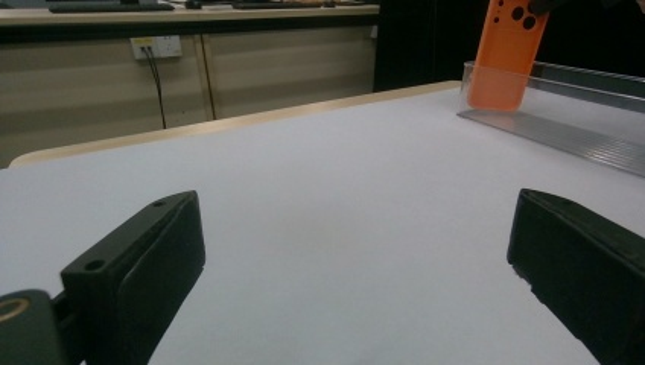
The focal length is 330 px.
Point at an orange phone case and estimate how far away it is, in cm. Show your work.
Location: (513, 28)
Endpoints: (479, 48), (533, 62)
Span in pixels = sqrt((533 - 479)^2 + (62 - 48)^2) = 56 px
Real span: about 7.0 cm
Depth = focal length * real span / span in pixels = 330 * 7.0 / 56 = 41.2 cm
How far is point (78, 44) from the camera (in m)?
1.110
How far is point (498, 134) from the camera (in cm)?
41.7
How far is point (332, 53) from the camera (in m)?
1.686
